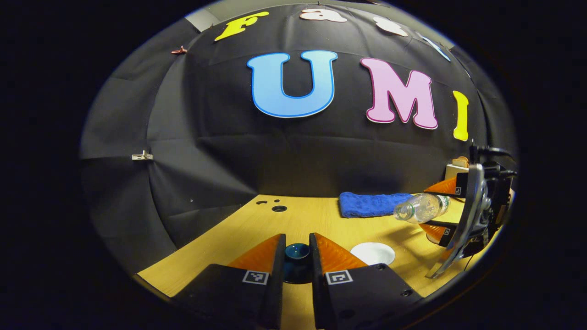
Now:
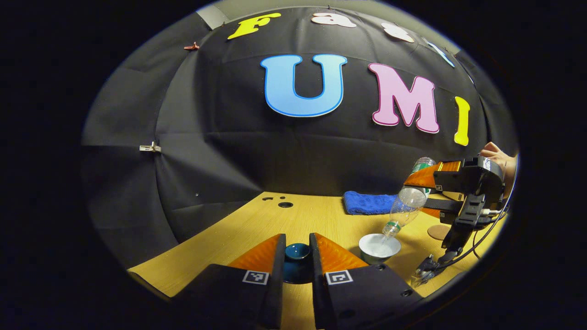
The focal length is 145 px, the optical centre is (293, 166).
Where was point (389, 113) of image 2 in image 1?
[384, 110]
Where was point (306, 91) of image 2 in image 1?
[295, 90]
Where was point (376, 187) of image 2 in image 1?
[373, 187]
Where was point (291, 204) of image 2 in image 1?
[285, 208]
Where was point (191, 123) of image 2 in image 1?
[181, 129]
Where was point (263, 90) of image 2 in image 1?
[250, 92]
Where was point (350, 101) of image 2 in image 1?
[342, 98]
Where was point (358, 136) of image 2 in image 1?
[352, 135]
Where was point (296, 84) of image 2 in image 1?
[284, 83]
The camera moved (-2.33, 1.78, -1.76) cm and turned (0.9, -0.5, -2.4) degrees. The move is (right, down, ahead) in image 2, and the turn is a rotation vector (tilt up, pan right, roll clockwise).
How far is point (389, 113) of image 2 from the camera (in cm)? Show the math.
Match in image 1: (384, 110)
Lens distortion: too large to triangulate
Estimated depth ≈ 42.0 cm
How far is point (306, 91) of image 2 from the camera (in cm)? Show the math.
Match in image 1: (295, 90)
Lens distortion: too large to triangulate
Estimated depth ≈ 44.8 cm
